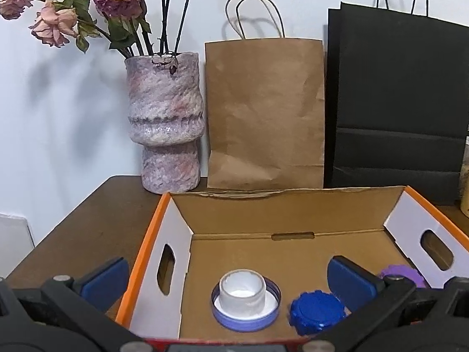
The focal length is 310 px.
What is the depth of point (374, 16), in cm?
40.0
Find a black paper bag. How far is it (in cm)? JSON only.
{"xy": [401, 83], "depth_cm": 42.8}
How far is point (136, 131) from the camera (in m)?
0.501
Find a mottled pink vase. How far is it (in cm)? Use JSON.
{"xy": [166, 118], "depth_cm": 48.3}
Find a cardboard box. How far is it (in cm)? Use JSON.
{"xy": [285, 235], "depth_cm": 41.4}
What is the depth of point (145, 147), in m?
0.534
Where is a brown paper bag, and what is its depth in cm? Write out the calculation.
Pixel: (264, 87)
Opposite edges: (206, 91), (324, 89)
Size in pixels = √((324 − 206)² + (91 − 89)²) = 118 px
Real size ≈ 20.8 cm
Distance = focal length × real size ÷ size in pixels = 310 × 20.8 ÷ 118 = 54.6 cm
